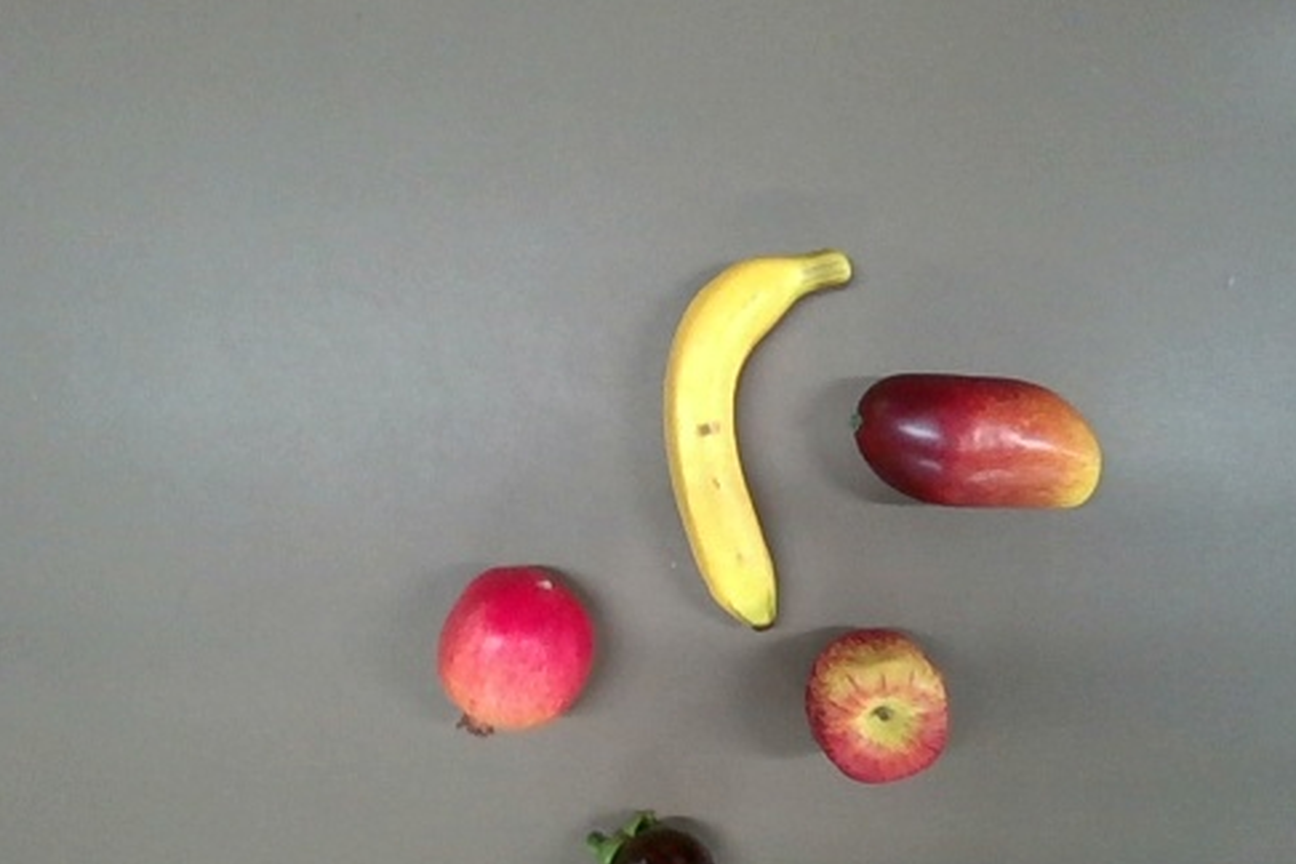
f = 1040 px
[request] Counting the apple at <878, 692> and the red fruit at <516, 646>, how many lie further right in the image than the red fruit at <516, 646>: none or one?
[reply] one
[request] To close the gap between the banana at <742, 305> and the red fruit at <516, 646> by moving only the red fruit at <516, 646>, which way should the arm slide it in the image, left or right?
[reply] right
